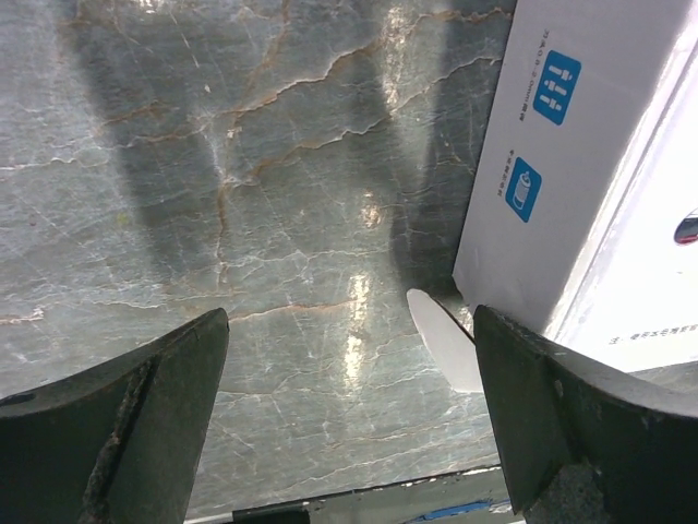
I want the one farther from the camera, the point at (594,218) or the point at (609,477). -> The point at (594,218)
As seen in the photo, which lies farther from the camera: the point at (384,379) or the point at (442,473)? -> The point at (442,473)
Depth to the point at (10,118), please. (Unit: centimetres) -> 11.7 cm
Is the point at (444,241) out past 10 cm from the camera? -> Yep
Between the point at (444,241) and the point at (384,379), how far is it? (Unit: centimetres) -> 8.9 cm
